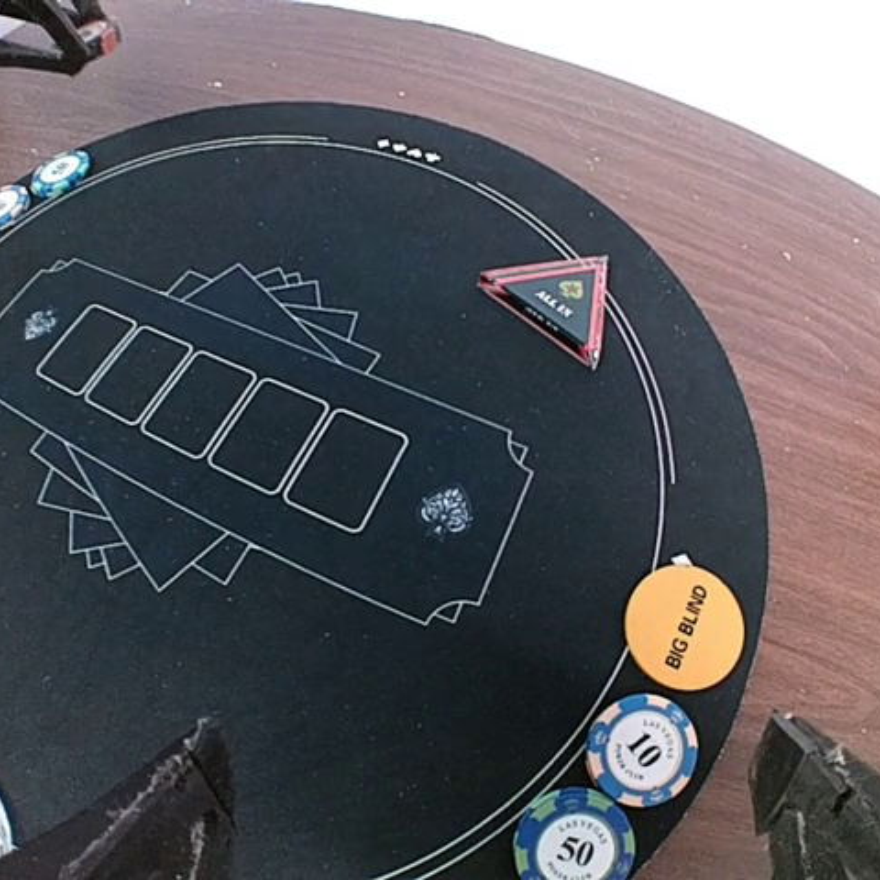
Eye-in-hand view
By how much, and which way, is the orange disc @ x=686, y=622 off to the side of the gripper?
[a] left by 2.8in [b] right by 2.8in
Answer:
b
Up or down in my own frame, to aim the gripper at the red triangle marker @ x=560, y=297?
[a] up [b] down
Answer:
a
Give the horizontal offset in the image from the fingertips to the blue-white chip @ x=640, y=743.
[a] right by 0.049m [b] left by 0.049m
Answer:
a
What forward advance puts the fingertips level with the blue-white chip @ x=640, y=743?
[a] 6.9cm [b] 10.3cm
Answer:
a
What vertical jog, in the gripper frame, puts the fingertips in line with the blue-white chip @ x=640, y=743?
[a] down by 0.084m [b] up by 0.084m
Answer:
a
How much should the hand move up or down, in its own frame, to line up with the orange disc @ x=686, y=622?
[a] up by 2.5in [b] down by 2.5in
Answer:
b
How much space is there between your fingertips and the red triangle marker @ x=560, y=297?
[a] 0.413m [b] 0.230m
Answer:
b
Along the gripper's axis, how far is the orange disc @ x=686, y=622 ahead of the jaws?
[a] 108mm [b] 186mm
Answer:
a
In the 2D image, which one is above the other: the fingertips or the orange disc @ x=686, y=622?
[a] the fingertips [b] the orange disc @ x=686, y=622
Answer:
b
